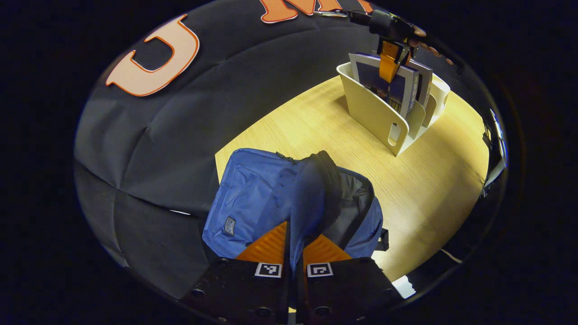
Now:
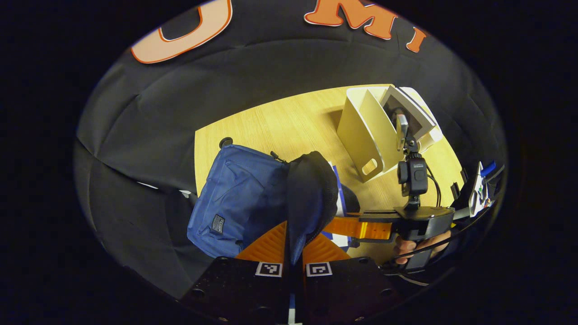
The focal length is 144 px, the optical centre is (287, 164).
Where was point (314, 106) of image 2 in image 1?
[320, 98]
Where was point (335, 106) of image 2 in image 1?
[339, 92]
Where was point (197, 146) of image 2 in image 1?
[219, 166]
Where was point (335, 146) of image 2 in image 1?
[352, 127]
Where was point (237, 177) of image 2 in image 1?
[247, 179]
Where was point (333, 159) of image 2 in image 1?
[350, 144]
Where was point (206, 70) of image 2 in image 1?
[203, 93]
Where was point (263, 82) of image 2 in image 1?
[261, 90]
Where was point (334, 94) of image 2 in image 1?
[335, 82]
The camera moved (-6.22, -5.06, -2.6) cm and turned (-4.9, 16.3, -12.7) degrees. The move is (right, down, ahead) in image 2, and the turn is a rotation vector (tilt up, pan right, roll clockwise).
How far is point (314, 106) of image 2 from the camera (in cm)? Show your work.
Match in image 1: (320, 98)
Lens distortion: too large to triangulate
Depth ≈ 52.7 cm
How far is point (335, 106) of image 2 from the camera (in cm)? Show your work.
Match in image 1: (339, 92)
Lens distortion: too large to triangulate
Depth ≈ 52.0 cm
